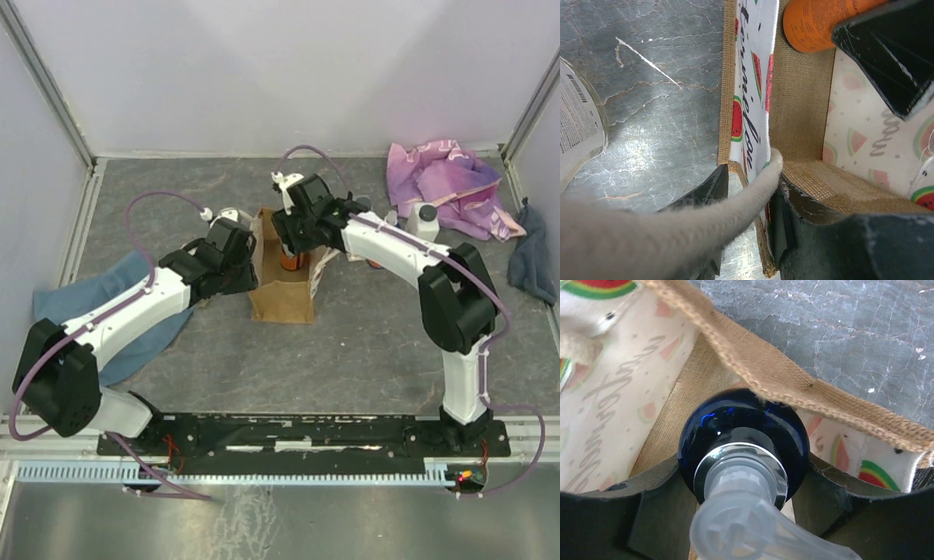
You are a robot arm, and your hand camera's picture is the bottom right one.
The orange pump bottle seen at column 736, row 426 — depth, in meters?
I'd say 0.100 meters.

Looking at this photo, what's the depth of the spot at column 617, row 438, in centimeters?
Approximately 17.3 centimeters.

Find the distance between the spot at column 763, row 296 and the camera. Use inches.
The depth is 8.1 inches.

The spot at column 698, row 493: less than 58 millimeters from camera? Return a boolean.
false

